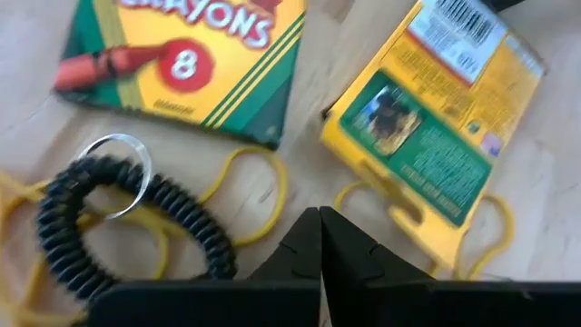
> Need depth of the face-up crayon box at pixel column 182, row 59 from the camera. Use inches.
About 3.7 inches
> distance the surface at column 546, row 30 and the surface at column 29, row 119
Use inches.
About 9.6 inches
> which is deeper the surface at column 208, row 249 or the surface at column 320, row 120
The surface at column 320, row 120
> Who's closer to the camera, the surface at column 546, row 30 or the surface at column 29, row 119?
The surface at column 29, row 119
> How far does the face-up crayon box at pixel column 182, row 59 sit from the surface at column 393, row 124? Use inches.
About 3.1 inches
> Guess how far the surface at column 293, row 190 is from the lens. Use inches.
About 4.3 inches
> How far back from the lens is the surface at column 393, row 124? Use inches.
About 4.4 inches
